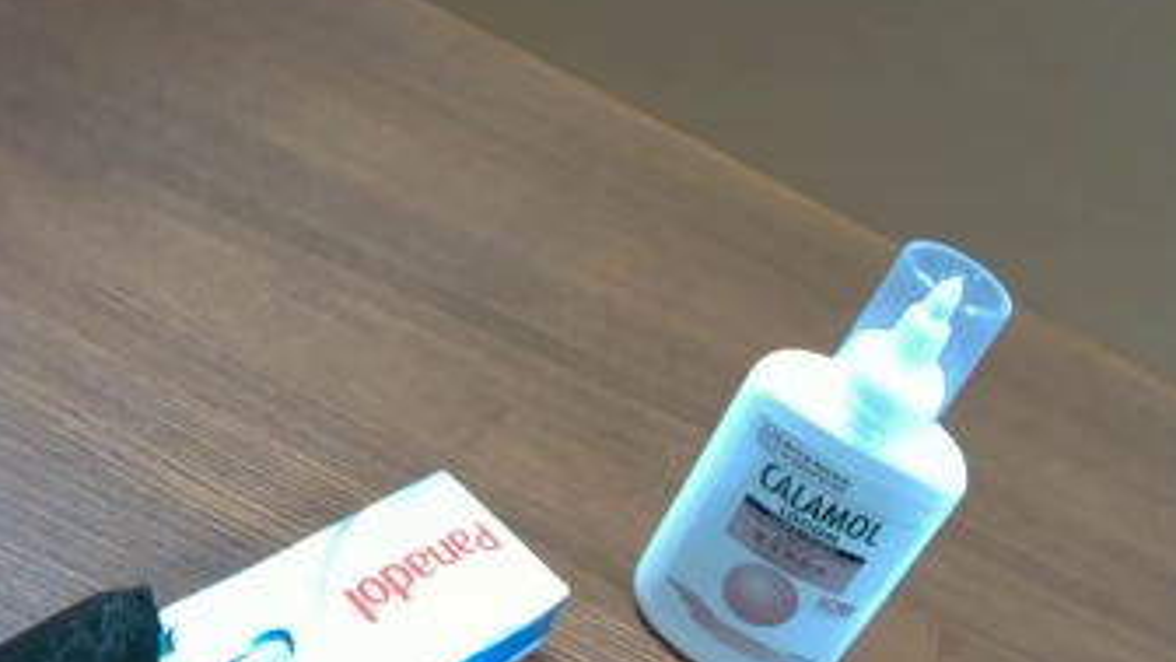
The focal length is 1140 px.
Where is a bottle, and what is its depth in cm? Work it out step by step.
Position in the image: (824, 488)
Edge pixels: (735, 396), (936, 530)
Span in pixels = √((936 - 735)² + (530 - 396)²) = 242 px
Physical span ≈ 6.2 cm
Depth = focal length · physical span / span in pixels = 1140 · 6.2 / 242 = 29.2 cm
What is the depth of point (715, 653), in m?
0.318
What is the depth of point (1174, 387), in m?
0.630
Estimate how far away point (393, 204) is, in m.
0.453
